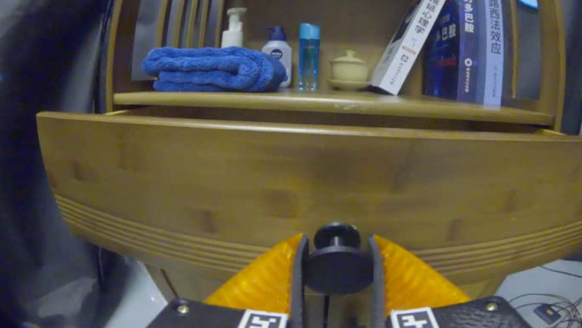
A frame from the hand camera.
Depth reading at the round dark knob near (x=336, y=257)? 12.8 centimetres
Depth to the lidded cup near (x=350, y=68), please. 45.5 centimetres
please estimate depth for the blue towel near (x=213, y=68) 30.3 centimetres
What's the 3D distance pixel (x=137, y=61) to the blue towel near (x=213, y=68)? 15.1 centimetres
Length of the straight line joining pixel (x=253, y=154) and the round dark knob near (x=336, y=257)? 7.8 centimetres
